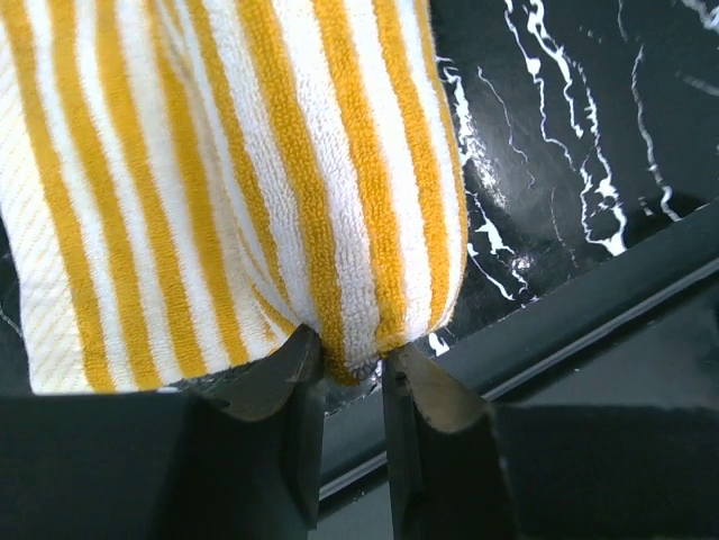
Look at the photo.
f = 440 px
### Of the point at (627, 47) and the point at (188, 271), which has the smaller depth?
That would be the point at (188, 271).

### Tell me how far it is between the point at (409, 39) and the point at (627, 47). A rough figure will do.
Approximately 16 cm.

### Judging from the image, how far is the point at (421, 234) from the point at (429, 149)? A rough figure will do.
That's roughly 2 cm.

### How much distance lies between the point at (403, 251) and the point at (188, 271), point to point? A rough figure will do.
Best guess: 11 cm.

